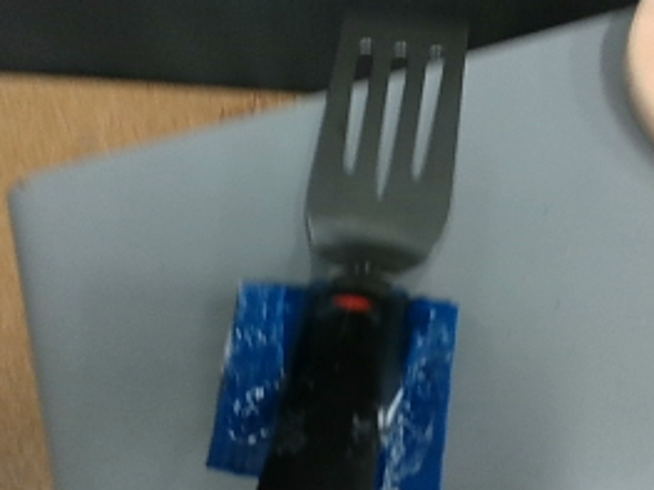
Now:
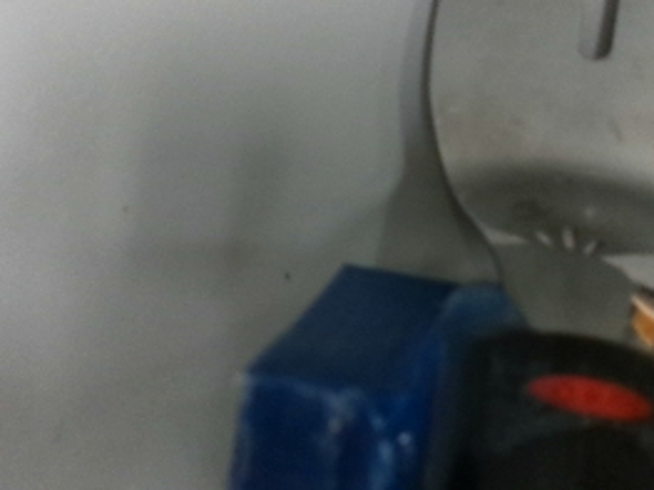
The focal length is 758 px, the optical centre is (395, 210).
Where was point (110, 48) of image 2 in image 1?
[159, 198]
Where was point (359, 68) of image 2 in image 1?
[277, 205]
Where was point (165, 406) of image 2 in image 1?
[186, 358]
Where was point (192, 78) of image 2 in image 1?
[199, 211]
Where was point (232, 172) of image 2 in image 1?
[218, 253]
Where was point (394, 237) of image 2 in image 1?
[293, 279]
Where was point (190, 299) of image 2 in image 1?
[198, 310]
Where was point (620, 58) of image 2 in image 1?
[390, 199]
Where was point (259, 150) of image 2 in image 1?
[230, 242]
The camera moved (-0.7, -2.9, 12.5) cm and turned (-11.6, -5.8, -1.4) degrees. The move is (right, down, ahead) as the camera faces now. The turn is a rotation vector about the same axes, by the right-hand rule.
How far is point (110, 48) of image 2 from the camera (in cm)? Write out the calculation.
In image 1: (159, 198)
Lens distortion: small
Without the rotation = (159, 198) rotated by (11.6, 5.8, 1.4) degrees = (239, 39)
Parallax in x = 239 − 110 = 129 px
Pixels from centre = 239 − 395 = -156 px
Depth = (focal length × move right − pixels from centre × move ahead) ÷ parallax = (758 × (-0.7) − (-156) × 12.5) ÷ 129 = (-530.6 − (-1950)) ÷ 129 = 1419.4 ÷ 129 = 11.0 cm
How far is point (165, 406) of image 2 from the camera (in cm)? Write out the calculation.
In image 1: (186, 358)
Lens distortion: small
Without the rotation = (186, 358) rotated by (11.6, 5.8, 1.4) degrees = (268, 197)
Parallax in y = 197 − 406 = -209 px
Pixels from centre = 197 − 210 = -13 px
Depth = (focal length × move down − pixels from centre × move ahead) ÷ parallax = (758 × (-2.9) − (-13) × 12.5) ÷ (-209) = (-2198.2 − (-162.5)) ÷ (-209) = -2035.7 ÷ (-209) = 9.7 cm
